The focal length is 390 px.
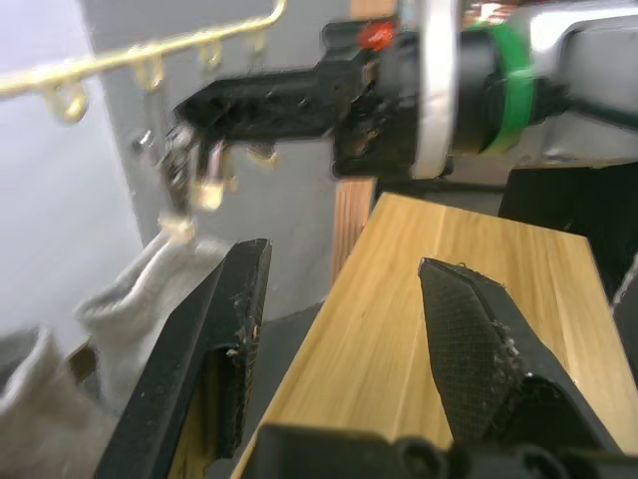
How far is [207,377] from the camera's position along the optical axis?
61 mm

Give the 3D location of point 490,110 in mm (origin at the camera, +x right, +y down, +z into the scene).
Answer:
(66, -50, 147)

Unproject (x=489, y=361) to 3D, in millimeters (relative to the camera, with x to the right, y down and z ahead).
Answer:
(30, 21, 67)

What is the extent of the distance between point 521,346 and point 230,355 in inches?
1.89

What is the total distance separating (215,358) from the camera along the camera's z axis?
6.2 centimetres

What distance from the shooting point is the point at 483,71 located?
0.472ft

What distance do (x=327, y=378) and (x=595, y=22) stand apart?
0.294 m

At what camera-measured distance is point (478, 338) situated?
0.072 metres

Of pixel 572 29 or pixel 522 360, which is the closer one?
pixel 522 360

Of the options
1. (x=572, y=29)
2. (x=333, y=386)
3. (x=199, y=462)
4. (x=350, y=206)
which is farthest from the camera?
(x=350, y=206)

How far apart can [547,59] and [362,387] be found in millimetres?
270

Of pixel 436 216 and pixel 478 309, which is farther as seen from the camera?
pixel 436 216

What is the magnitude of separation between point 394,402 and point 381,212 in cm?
32.2

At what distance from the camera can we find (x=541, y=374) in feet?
0.198

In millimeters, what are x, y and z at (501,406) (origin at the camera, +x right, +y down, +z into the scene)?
(30, 27, 64)

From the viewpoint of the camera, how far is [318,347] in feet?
1.195

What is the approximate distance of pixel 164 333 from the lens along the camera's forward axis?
6.6 centimetres

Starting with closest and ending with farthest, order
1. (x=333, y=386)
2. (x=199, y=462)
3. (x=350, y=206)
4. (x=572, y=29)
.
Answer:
(x=199, y=462) < (x=572, y=29) < (x=333, y=386) < (x=350, y=206)

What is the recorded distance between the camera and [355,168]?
6.27 inches

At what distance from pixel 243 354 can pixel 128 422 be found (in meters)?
0.018

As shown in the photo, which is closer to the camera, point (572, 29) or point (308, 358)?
point (572, 29)

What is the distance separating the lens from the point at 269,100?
0.142 metres

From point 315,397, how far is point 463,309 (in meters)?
0.269
